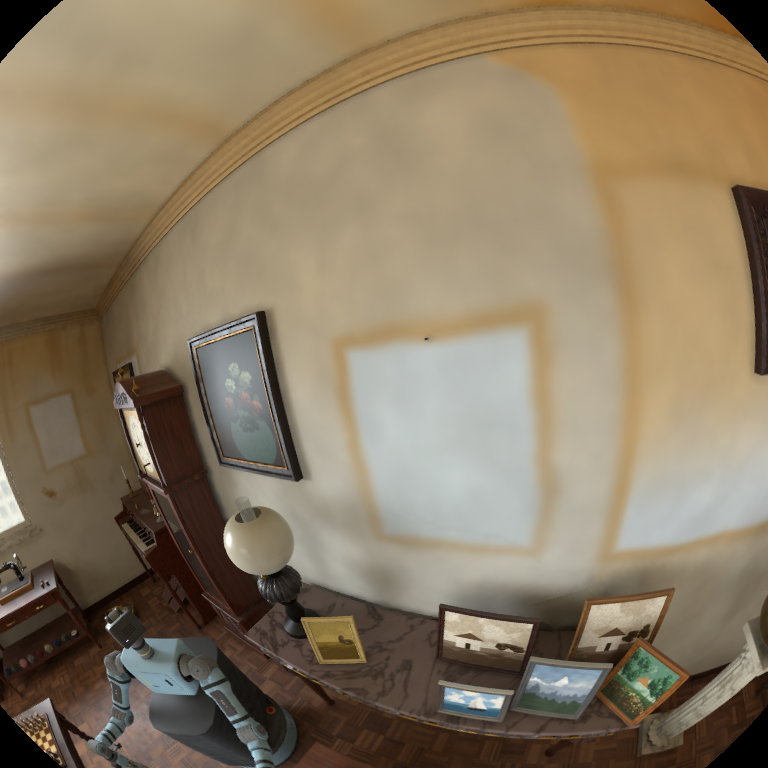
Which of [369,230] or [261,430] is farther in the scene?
[261,430]

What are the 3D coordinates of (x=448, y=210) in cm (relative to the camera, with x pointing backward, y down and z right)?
(-58.1, -38.4, 14.3)

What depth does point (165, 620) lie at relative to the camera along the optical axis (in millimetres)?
1487

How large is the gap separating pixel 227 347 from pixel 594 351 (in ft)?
3.595

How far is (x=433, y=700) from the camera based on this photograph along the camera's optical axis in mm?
533

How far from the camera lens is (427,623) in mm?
859

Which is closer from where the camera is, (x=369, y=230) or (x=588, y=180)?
(x=588, y=180)

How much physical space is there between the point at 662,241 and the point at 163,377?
1873mm

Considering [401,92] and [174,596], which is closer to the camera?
[401,92]

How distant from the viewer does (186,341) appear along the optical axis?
3.742 feet

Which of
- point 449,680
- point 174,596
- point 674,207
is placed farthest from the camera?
point 174,596

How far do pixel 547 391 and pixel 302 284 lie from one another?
2.241ft

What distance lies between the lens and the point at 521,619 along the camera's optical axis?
0.574 meters

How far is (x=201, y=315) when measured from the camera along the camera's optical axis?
3.431 feet

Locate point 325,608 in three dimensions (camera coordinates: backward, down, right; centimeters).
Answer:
(-99.1, 92.8, -24.2)

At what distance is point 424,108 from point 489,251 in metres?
0.423

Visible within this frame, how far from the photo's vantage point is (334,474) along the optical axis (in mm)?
907

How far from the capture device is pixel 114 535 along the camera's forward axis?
179.5cm

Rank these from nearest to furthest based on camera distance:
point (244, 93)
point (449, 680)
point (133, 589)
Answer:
point (244, 93) < point (449, 680) < point (133, 589)

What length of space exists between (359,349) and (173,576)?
239.3 centimetres

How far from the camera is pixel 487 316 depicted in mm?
607

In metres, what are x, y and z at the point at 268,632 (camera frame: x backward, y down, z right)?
(-0.853, 0.991, -0.461)

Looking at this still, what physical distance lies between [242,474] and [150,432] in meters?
0.481
